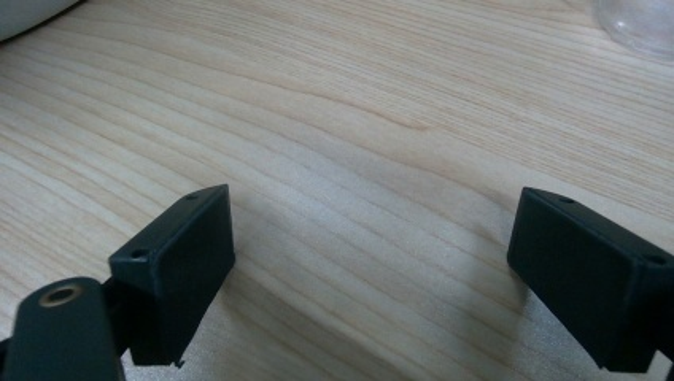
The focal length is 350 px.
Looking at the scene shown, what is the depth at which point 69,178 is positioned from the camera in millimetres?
115

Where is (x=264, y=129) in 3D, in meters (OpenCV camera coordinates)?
(-0.026, -0.022, 0.124)

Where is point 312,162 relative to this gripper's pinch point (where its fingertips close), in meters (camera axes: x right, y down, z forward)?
(-0.017, -0.016, 0.004)

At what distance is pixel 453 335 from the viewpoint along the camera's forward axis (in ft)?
0.301

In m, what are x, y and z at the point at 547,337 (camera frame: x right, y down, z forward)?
(0.056, 0.039, 0.091)

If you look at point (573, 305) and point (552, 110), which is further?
point (552, 110)

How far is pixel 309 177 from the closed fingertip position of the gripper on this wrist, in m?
0.021

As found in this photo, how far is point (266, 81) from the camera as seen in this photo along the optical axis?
0.134 metres

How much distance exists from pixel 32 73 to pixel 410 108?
0.150 m

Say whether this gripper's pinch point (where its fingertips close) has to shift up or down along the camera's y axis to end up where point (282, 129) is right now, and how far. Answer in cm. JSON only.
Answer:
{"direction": "up", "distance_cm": 2.8}

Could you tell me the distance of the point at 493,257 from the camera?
0.101 metres

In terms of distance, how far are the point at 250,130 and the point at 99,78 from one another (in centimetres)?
6.9

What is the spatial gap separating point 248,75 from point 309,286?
0.086 meters

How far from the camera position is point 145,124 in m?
0.125

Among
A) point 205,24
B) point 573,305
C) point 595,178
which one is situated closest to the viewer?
point 573,305

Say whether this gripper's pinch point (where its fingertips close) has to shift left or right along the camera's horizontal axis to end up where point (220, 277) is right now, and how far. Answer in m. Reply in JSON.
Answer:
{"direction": "left", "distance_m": 0.038}

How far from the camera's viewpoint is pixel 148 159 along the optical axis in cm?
11.8

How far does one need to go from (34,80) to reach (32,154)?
0.123 feet

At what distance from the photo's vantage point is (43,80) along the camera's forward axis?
136 millimetres

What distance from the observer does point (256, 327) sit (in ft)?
0.306

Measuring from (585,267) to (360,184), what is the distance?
0.209 feet

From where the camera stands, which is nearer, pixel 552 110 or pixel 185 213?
pixel 185 213

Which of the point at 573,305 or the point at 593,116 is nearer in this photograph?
the point at 573,305

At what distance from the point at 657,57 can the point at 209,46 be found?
18.2 centimetres

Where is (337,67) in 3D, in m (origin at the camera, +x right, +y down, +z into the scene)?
(0.001, -0.049, 0.137)

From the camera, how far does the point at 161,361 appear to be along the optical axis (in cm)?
6.3

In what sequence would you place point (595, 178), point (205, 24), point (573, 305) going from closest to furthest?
point (573, 305)
point (595, 178)
point (205, 24)
